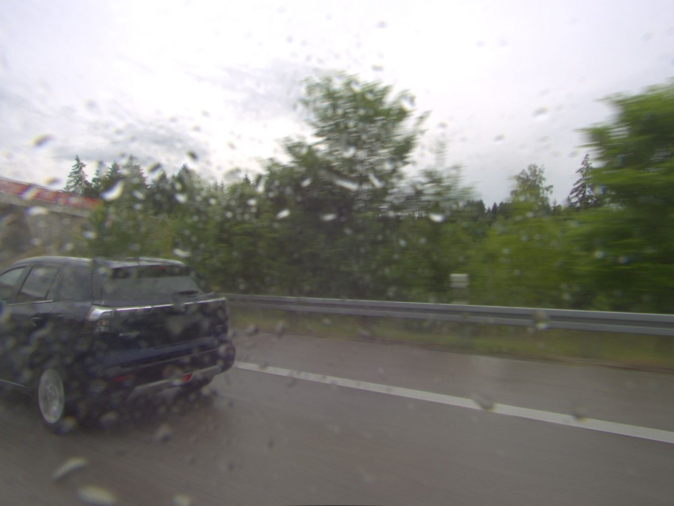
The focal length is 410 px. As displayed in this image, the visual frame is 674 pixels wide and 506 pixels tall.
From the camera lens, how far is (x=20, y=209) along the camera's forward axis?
3272cm

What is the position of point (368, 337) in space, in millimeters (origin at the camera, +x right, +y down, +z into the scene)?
(663, 1703, 8588)

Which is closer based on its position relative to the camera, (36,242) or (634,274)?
(634,274)

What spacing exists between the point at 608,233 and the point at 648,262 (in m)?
0.92

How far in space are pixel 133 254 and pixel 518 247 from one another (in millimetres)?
16879

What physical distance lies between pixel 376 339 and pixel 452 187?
16.0 feet

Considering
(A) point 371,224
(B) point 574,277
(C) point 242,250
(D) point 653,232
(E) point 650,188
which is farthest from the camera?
(C) point 242,250

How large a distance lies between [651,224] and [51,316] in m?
10.7

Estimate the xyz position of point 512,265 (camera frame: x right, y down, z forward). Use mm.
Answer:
(4521, 308, 10751)

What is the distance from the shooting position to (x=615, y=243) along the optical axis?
347 inches

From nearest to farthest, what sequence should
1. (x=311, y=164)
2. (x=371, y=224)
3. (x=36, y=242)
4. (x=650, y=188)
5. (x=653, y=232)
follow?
(x=650, y=188), (x=653, y=232), (x=311, y=164), (x=371, y=224), (x=36, y=242)

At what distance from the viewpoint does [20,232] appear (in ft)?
112

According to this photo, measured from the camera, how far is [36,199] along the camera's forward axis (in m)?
32.8

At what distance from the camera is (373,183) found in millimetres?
11354

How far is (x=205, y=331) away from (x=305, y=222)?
30.4 feet

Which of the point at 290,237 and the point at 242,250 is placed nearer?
the point at 290,237

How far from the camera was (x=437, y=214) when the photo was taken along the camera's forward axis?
11654mm

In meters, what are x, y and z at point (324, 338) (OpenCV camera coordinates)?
(-0.28, 1.76, 8.76)

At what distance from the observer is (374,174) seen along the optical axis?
39.9ft

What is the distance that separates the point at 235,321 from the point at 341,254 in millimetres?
8911

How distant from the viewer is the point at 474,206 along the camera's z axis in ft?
36.0

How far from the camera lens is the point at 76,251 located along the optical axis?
2214cm
